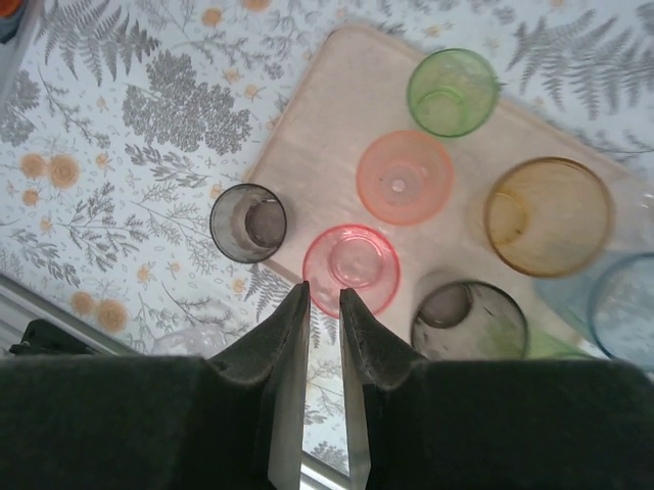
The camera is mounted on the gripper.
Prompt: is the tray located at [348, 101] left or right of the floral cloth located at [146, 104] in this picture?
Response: Right.

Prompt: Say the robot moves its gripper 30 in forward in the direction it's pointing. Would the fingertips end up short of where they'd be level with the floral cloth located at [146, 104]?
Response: No.

